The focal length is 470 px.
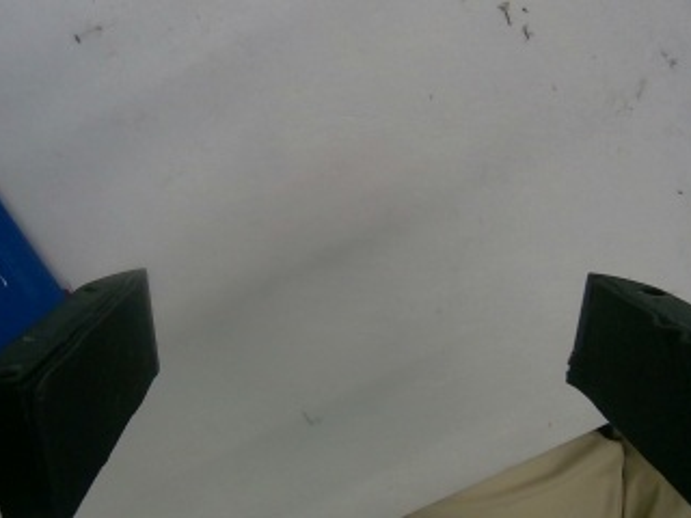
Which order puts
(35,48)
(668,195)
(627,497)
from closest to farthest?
(35,48), (668,195), (627,497)

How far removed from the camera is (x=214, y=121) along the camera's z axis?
0.164 metres

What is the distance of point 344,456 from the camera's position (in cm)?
19.6

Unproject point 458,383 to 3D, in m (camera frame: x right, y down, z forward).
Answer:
(0.045, 0.050, 0.192)

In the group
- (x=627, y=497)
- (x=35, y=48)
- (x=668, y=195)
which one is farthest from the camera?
(x=627, y=497)

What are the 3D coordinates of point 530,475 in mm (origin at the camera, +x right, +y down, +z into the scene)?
(130, 154, 339)

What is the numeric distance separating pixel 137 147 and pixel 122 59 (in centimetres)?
3.0

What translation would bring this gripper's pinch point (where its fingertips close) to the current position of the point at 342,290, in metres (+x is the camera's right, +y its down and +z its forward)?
(-0.004, 0.004, 0.067)

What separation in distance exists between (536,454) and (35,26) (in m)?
0.251

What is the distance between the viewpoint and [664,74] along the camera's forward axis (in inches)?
6.75

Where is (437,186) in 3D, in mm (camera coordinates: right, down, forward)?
(33, -27, 174)

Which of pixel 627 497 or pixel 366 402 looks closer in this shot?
pixel 366 402

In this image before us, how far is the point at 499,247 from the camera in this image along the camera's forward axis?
181 mm

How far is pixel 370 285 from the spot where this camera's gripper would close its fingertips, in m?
0.067

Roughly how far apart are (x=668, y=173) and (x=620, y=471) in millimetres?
276

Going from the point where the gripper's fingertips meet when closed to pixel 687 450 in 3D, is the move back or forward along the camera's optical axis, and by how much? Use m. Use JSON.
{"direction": "back", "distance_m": 0.043}

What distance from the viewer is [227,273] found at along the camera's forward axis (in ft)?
0.578

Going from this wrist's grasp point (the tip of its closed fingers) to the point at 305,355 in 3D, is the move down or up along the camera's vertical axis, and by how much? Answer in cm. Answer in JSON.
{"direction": "down", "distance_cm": 3.0}

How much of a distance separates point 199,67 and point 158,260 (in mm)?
71

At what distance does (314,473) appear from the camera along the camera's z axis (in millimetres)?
197

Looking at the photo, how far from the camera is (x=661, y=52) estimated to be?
0.170 metres

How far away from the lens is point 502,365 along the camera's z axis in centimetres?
19.2

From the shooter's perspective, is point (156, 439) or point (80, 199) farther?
point (156, 439)

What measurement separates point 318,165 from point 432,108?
0.045 meters

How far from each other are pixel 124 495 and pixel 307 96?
0.593 feet

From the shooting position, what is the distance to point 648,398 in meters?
0.079

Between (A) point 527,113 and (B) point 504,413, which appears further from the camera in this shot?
(B) point 504,413
